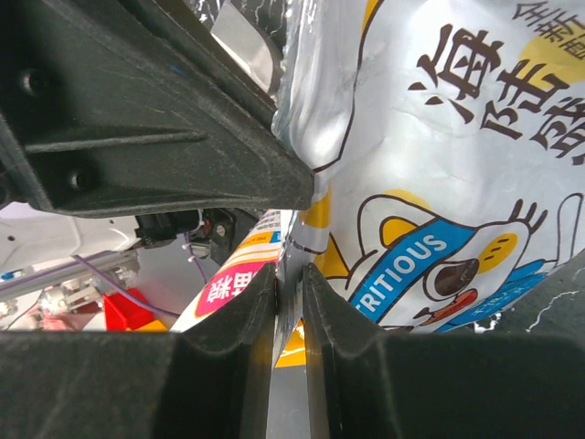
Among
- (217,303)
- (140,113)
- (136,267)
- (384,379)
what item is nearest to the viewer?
(384,379)

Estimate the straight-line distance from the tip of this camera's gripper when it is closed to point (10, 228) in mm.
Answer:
394

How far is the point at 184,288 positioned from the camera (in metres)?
0.773

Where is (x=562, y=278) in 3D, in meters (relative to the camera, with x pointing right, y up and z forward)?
(0.229, -0.047, 0.301)

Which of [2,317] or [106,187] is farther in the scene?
[2,317]

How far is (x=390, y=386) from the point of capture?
0.118 feet

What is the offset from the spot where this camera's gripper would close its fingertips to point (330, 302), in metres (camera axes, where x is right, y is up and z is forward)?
(0.012, -0.002, -0.050)

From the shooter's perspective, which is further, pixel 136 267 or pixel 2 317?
pixel 2 317

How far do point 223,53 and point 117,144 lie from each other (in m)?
0.042

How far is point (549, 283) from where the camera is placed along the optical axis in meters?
0.309

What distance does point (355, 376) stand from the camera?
46mm

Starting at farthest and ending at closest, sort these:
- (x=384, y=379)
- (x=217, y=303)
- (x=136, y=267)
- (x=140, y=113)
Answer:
(x=136, y=267) → (x=217, y=303) → (x=140, y=113) → (x=384, y=379)

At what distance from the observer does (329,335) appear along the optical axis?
7.8cm

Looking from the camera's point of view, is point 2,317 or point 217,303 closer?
point 217,303

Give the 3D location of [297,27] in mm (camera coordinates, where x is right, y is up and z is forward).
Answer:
(1, 56, 102)

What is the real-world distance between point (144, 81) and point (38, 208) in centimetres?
5.5

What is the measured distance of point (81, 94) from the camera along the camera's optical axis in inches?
3.73

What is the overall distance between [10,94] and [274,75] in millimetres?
367

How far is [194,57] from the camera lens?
10.2 centimetres

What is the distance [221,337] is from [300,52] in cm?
8.1

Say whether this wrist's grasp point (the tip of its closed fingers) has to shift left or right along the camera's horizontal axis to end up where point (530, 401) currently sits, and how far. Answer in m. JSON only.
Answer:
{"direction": "right", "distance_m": 0.021}

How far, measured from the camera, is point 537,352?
0.032 metres

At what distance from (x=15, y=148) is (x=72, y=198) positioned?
21 millimetres

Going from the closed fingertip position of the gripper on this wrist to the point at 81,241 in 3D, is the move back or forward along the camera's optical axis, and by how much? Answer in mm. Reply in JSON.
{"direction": "forward", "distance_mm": 310}

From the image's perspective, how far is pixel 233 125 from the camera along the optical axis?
3.71 inches

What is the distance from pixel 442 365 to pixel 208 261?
0.672 meters

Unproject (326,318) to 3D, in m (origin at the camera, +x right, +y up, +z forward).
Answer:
(0.008, -0.023, 0.088)
